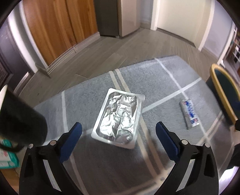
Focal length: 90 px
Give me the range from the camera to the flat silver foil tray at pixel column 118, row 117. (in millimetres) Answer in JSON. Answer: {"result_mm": 141}
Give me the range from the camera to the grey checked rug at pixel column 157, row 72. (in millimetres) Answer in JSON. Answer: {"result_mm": 196}
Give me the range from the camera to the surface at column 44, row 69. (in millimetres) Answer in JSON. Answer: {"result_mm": 492}
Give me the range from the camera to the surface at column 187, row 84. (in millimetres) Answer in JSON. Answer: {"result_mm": 176}
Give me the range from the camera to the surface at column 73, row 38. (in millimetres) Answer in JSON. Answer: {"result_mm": 539}
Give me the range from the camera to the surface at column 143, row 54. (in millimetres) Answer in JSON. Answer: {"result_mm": 620}
